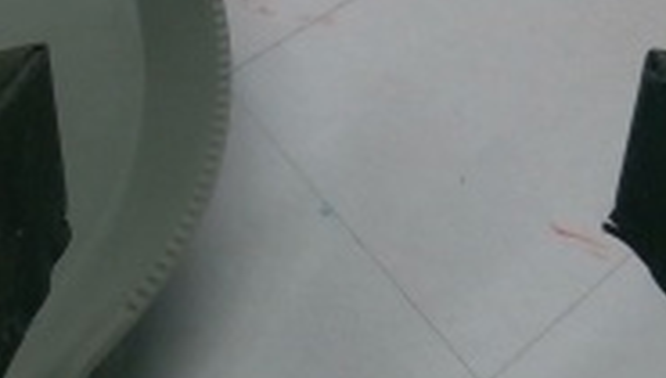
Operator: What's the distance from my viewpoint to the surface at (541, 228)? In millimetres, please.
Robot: ~178mm.
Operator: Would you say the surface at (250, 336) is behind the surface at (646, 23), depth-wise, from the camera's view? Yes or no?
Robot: No.
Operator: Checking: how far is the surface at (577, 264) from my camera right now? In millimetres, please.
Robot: ~175mm.
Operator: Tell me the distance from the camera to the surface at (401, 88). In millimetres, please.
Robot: ~191mm.
